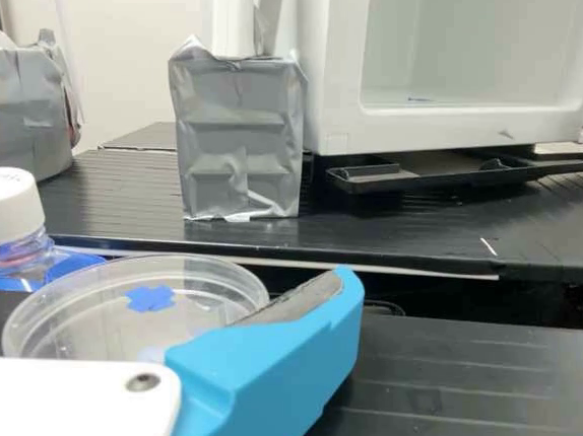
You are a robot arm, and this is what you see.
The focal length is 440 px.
Where along the depth axis is the spot at (397, 120), counting from the camera? Give it in cm.
The camera is 36.7 cm from the spot at (397, 120).
Give me the range from the camera to the spot at (170, 174). Give it in cm.
About 44.8 cm.
Tell me the distance from the viewpoint to the spot at (343, 385). Give it in cm.
Depth: 15.8 cm.
Of the two, the spot at (414, 335) and the spot at (292, 57), which is closest to the camera?
Should be the spot at (414, 335).
